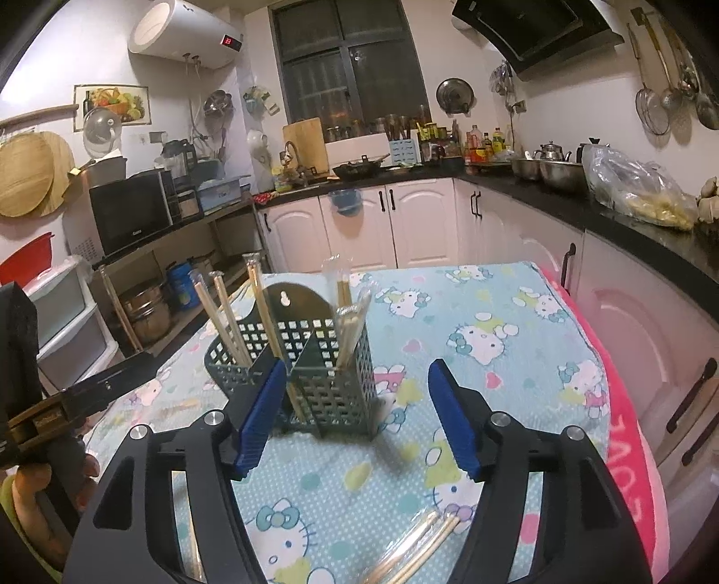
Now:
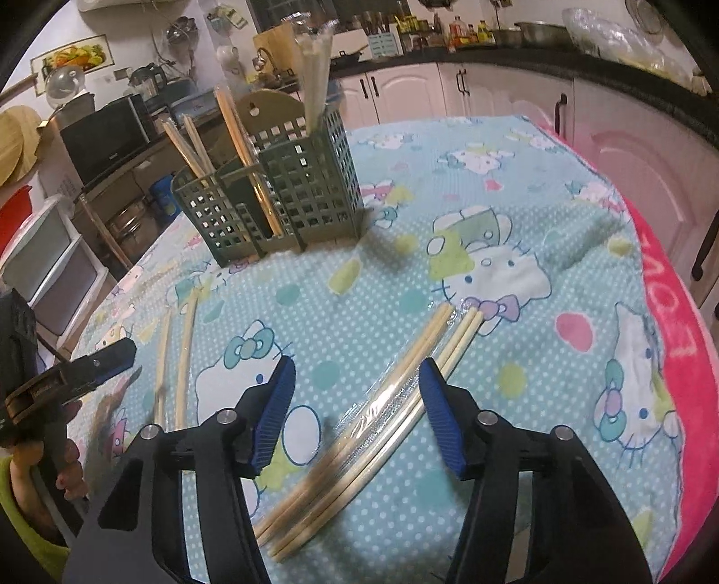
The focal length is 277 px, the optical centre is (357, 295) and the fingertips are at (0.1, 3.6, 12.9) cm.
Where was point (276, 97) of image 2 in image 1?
[307, 293]
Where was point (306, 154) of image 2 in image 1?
[334, 379]
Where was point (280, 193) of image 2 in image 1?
[307, 398]
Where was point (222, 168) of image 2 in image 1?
[255, 362]
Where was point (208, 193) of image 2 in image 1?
[240, 378]
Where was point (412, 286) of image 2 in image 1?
[409, 490]
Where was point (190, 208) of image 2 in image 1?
[222, 380]
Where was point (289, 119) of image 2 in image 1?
[318, 318]
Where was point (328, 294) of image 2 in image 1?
[344, 490]
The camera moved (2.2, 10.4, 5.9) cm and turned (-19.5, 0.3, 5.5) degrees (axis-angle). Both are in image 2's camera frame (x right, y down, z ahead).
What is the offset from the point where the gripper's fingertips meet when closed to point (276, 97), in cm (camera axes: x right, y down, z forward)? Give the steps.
Match in image 1: (307, 293)
Lens distortion: too large to triangulate
Depth by eye: about 21.3 cm
Right of the camera: about -8.0 cm
Down from the camera: about -19.6 cm
Offset = (right, down, depth) - fingertips = (-8.0, -19.6, 21.3) - (0.1, 3.6, 12.9) = (-8.1, -23.2, 8.4) cm
Between the fingers? no
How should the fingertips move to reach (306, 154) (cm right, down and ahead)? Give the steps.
Match in image 1: (334, 379)
Lens distortion: too large to triangulate
Depth by eye: about 19.4 cm
Right of the camera: about -4.0 cm
Down from the camera: about -11.1 cm
Offset = (right, down, depth) - fingertips = (-4.0, -11.1, 19.4) - (0.1, 3.6, 12.9) = (-4.1, -14.7, 6.5) cm
Between the fingers? no
